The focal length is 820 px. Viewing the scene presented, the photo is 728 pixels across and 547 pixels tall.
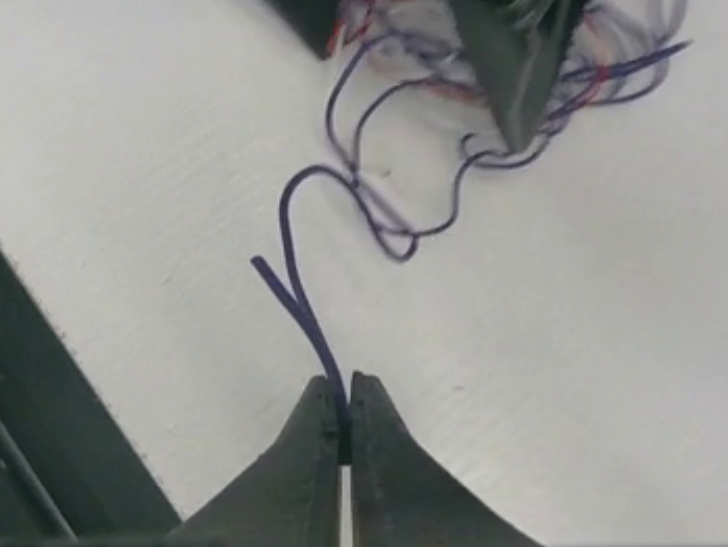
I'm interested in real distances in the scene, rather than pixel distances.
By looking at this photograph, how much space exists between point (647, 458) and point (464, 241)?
0.311 feet

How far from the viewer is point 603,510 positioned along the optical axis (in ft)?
0.871

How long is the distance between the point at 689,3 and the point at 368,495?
10.60 inches

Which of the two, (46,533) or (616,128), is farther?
(616,128)

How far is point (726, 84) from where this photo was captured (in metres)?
0.293

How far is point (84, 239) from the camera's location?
28.0 cm

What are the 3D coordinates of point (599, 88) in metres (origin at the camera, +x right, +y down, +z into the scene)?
(0.084, -0.066, 0.292)

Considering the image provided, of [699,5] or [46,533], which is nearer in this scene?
[46,533]

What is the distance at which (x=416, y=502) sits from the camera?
88 millimetres

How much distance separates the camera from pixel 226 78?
0.291 metres

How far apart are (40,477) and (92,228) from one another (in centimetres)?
8.5

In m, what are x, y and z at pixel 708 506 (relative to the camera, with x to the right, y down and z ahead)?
(0.113, 0.077, 0.266)

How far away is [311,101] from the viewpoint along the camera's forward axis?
0.290 meters

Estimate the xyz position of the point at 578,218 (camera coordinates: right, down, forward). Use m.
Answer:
(0.074, -0.019, 0.284)

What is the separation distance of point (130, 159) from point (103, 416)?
89mm

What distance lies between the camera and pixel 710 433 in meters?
0.271

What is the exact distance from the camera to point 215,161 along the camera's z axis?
28.6 centimetres

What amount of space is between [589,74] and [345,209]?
0.100m

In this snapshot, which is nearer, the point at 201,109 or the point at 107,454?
the point at 107,454

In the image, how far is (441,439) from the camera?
0.269 m

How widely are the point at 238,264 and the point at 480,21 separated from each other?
0.421 ft
